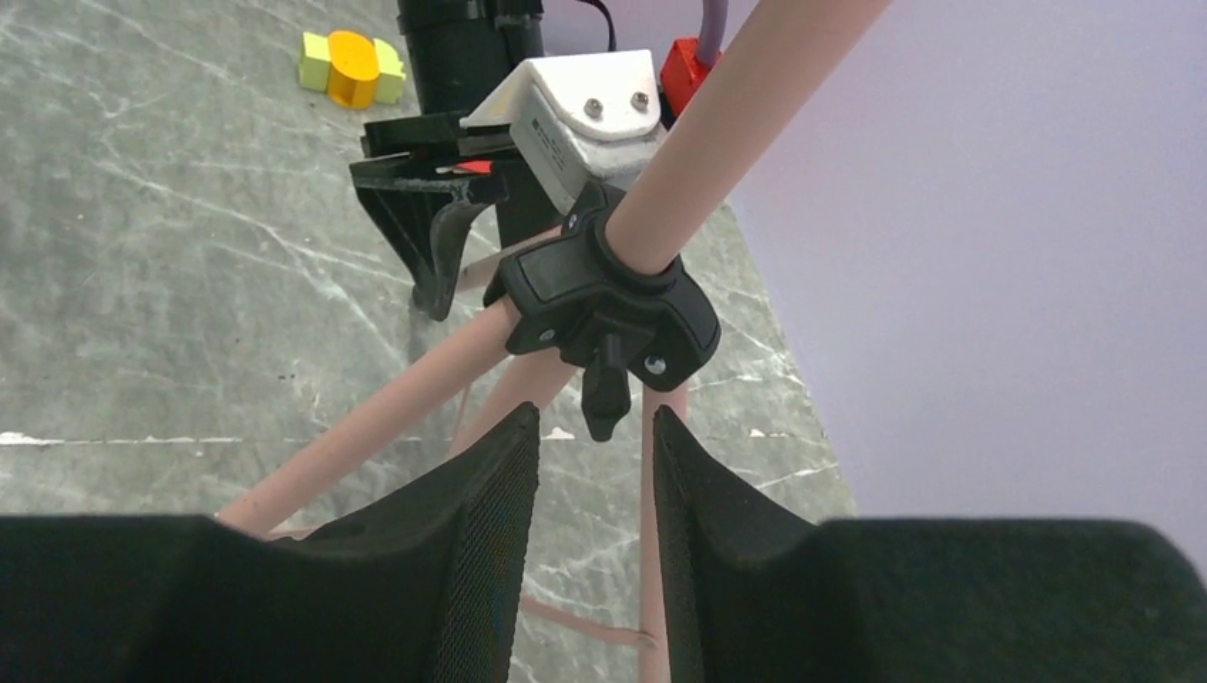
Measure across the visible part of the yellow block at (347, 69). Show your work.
Physical size ≈ 3.8 cm
Endpoints: (331, 69), (379, 71)
Apparent size = √((379 - 331)² + (71 - 69)²) = 48 px
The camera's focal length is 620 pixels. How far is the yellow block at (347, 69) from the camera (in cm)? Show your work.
Depth = focal length × physical size / apparent size = 620 × 3.8 / 48 = 49.1 cm
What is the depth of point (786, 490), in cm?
53.7
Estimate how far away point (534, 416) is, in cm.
13.8
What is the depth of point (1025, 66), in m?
0.49
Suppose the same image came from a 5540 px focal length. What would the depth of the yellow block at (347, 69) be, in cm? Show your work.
Depth = focal length × physical size / apparent size = 5540 × 3.8 / 48 = 438.6 cm
